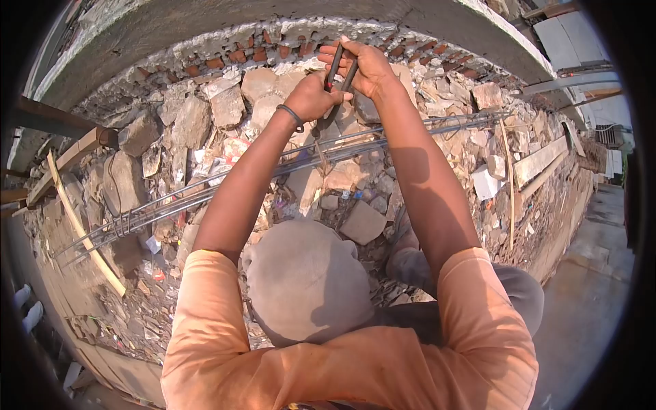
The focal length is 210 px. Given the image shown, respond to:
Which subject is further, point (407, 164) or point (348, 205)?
point (348, 205)

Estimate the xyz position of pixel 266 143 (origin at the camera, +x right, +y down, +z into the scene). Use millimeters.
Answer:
(-77, -81, 282)

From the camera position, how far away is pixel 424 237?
10.46 inches

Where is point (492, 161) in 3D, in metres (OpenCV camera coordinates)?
(0.596, -0.137, 0.535)

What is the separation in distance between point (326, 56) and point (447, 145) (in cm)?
50.2

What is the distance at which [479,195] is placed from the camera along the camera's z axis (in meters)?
0.62

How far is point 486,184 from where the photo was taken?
1.878 ft

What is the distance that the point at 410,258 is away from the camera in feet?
1.49

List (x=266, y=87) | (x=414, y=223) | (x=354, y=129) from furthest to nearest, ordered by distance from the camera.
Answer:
(x=354, y=129) > (x=266, y=87) > (x=414, y=223)

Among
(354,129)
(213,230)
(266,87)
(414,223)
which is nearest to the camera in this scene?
(213,230)

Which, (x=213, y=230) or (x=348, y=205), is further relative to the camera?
(x=348, y=205)

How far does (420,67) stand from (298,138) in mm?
487

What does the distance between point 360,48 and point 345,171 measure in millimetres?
343

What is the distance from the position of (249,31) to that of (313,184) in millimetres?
414

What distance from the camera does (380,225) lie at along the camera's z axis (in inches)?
22.52

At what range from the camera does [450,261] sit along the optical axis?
0.681ft

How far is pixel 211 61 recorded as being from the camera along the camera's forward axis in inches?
15.97

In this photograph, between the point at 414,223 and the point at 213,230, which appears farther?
the point at 414,223

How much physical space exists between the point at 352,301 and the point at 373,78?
1.023ft

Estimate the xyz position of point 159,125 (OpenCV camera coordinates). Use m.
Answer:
(-0.492, -0.230, 0.470)

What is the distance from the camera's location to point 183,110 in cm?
45.0

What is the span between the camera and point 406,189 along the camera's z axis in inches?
11.22

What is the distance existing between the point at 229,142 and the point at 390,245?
21.89 inches
